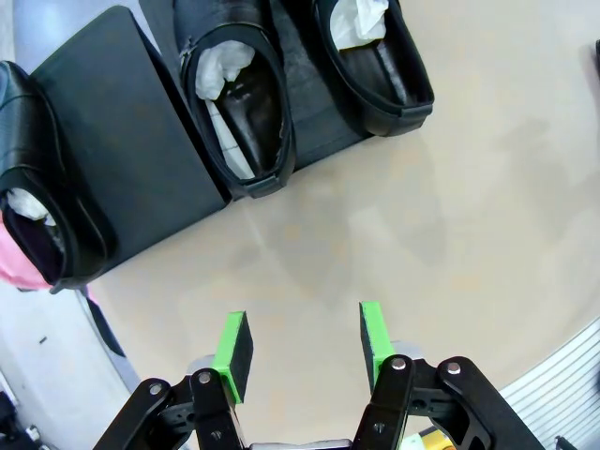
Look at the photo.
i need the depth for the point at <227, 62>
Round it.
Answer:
25 centimeters
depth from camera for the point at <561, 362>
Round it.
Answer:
44 centimeters
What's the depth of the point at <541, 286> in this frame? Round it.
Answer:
38 centimeters
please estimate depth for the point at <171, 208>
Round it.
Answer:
33 centimeters
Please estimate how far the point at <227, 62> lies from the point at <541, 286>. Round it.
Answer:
46 centimeters
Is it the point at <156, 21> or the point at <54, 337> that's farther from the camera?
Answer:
the point at <54, 337>
